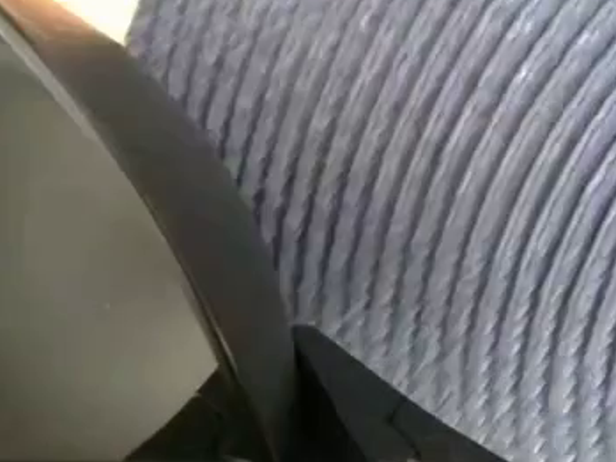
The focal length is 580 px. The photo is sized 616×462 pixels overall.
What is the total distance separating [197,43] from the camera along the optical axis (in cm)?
12.4

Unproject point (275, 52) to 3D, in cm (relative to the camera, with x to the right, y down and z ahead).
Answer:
(-0.7, -3.8, 12.3)

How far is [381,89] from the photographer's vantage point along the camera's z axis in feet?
0.399

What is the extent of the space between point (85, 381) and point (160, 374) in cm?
2.1

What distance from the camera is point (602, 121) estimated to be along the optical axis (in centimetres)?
11.7

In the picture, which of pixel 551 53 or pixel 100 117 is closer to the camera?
pixel 100 117

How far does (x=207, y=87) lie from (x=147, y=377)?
0.067 metres

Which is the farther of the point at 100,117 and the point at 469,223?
the point at 469,223

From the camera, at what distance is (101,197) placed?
121mm

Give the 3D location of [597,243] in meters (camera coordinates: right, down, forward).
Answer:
(0.056, 0.003, 0.121)

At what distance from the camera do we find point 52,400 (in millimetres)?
133

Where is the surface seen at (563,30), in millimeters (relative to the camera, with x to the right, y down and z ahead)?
(47, -37, 116)

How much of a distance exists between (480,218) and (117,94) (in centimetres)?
8.0

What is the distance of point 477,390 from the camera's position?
5.06 inches

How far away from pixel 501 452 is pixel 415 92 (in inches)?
3.14

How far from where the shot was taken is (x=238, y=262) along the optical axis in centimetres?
8.1

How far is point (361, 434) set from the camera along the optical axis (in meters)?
0.065

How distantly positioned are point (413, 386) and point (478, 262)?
31 mm

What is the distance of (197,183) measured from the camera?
0.258ft

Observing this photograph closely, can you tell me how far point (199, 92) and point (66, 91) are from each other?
6.5 centimetres

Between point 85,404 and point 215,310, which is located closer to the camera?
point 215,310
